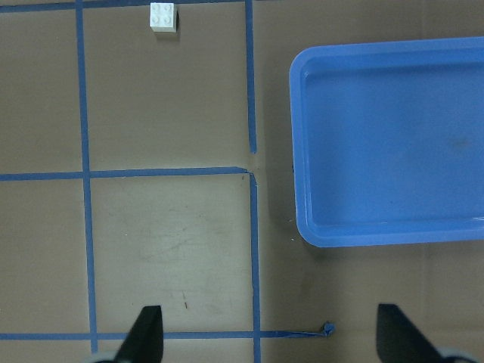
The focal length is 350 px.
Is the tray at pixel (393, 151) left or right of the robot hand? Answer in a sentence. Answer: The lateral correction needed for the tray at pixel (393, 151) is to the right.
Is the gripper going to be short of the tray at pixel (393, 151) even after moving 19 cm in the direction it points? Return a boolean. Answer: True
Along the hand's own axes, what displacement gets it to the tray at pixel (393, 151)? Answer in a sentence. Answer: In the end effector's own frame, reaching the tray at pixel (393, 151) takes a move of 19.5 cm right, 6.3 cm up and 34.2 cm forward.
